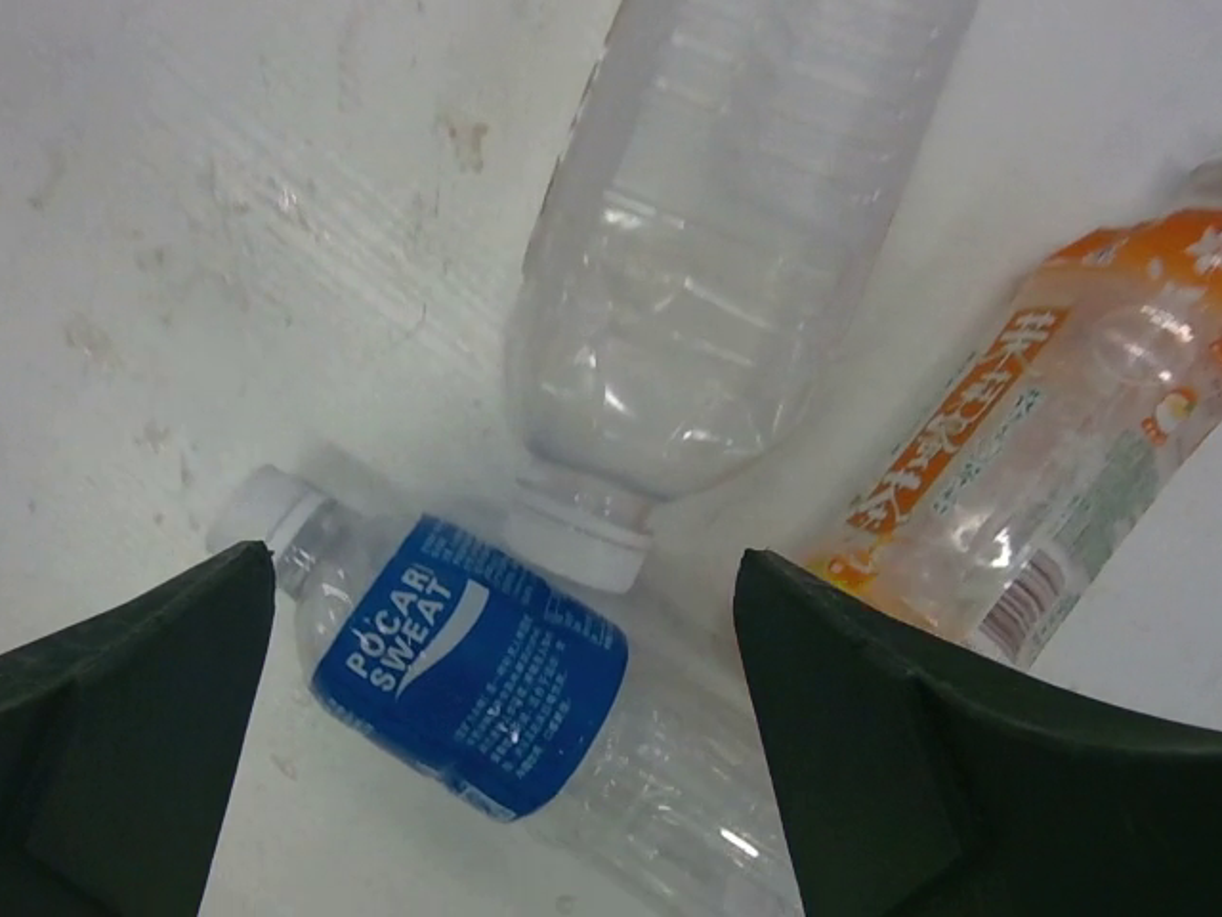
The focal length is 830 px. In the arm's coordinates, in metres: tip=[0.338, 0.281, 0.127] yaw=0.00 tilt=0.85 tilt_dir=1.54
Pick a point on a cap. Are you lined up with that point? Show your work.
Cap: at (568, 539)
Going straight down, the gripper lands at: (493, 507)
Error right in the picture ≈ 0.018 m
Error up in the picture ≈ -0.004 m
Picture right, in the arm's axes = (cos(yaw), sin(yaw)) = (cos(0.00), sin(0.00)) = (1.000, 0.000)
Picture up, in the arm's axes = (-sin(yaw), cos(yaw)) = (0.000, 1.000)
Move = error right × picture right + error up × picture up = 0.018 × (1.000, 0.000) + (-0.004) × (0.000, 1.000) = (0.018, -0.004) m
New position = tip + move = (0.338, 0.281) + (0.018, -0.004) = (0.356, 0.277) m
Distance to move = √(0.018² + (-0.004)²) = 0.018 m
Lined up (within 0.02 m)? 0.018 < 0.02, so yes
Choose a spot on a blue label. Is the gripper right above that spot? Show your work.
Blue label: at (472, 669)
Going straight down, the gripper lands at: (493, 507)
Error right in the picture ≈ -0.006 m
Error up in the picture ≈ -0.035 m
Picture right, in the arm's axes = (cos(yaw), sin(yaw)) = (cos(0.00), sin(0.00)) = (1.000, 0.000)
Picture up, in the arm's axes = (-sin(yaw), cos(yaw)) = (0.000, 1.000)
Move = error right × picture right + error up × picture up = -0.006 × (1.000, 0.000) + (-0.035) × (0.000, 1.000) = (-0.006, -0.035) m
New position = tip + move = (0.338, 0.281) + (-0.006, -0.035) = (0.332, 0.246) m
Distance to move = √((-0.006)² + (-0.035)²) = 0.036 m
Lined up (within 0.02 m)? 0.036 ≥ 0.02, so no
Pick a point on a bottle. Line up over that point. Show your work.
Bottle: at (758, 100)
Going straight down, the gripper lands at: (493, 507)
Error right in the picture ≈ 0.060 m
Error up in the picture ≈ 0.100 m
Picture right, in the arm's axes = (cos(yaw), sin(yaw)) = (cos(0.00), sin(0.00)) = (1.000, 0.000)
Picture up, in the arm's axes = (-sin(yaw), cos(yaw)) = (0.000, 1.000)
Move = error right × picture right + error up × picture up = 0.060 × (1.000, 0.000) + 0.100 × (0.000, 1.000) = (0.060, 0.100) m
New position = tip + move = (0.338, 0.281) + (0.060, 0.100) = (0.398, 0.381) m
Distance to move = √(0.060² + 0.100²) = 0.117 m
Lined up before moving (within 0.02 m)? 0.117 ≥ 0.02, so no
